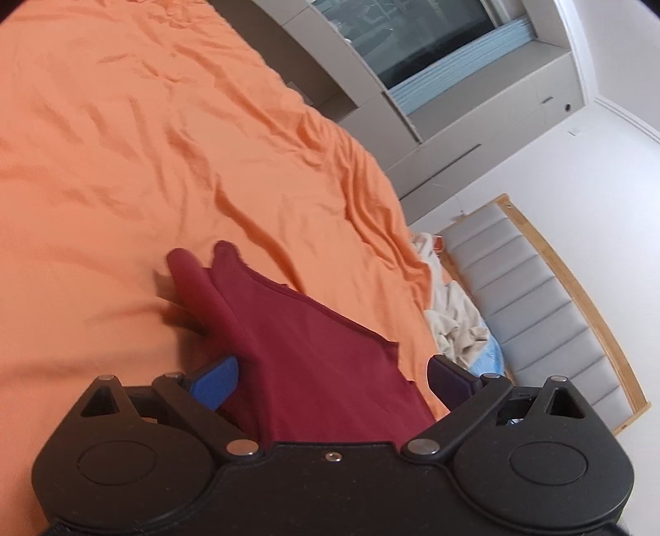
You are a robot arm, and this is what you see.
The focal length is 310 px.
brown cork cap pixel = no brown cork cap visible
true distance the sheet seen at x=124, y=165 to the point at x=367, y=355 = 0.391 m
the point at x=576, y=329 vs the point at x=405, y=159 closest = the point at x=576, y=329
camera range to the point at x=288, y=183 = 0.621 m
